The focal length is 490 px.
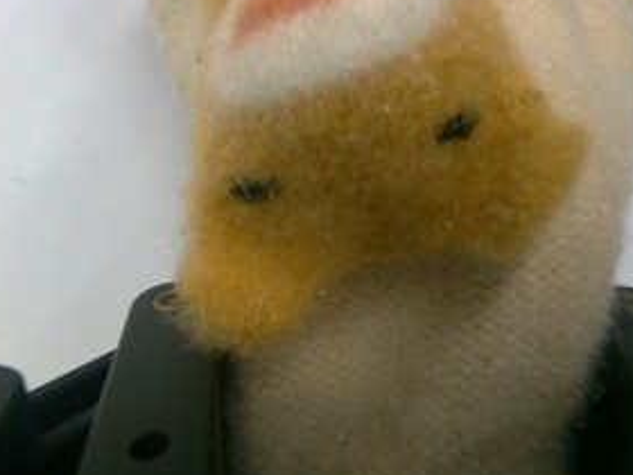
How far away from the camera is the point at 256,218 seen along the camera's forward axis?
0.061 m

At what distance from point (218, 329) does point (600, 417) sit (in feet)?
0.187

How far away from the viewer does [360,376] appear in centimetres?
6.6

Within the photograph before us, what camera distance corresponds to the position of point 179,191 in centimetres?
13.8

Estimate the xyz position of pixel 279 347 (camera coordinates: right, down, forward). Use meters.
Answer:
(-0.005, 0.015, 0.067)

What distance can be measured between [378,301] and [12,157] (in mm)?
124

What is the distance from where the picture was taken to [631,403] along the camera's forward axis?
0.061 m

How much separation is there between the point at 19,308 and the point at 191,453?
0.102 metres

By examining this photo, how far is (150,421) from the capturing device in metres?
0.059

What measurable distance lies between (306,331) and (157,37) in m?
0.117

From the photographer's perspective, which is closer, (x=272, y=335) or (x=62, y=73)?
(x=272, y=335)

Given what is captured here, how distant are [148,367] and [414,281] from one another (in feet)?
0.126

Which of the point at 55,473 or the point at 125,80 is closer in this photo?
the point at 55,473

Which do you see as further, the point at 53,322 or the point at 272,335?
the point at 53,322

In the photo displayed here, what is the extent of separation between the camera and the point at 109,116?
0.467 ft

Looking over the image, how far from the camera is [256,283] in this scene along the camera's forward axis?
2.53 inches

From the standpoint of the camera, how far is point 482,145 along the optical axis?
2.15 inches

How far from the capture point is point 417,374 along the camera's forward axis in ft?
0.212

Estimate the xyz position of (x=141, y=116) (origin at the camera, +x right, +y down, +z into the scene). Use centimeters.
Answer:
(-5.0, -3.5, 14.2)

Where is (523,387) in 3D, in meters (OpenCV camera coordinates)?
(0.028, 0.020, 0.064)
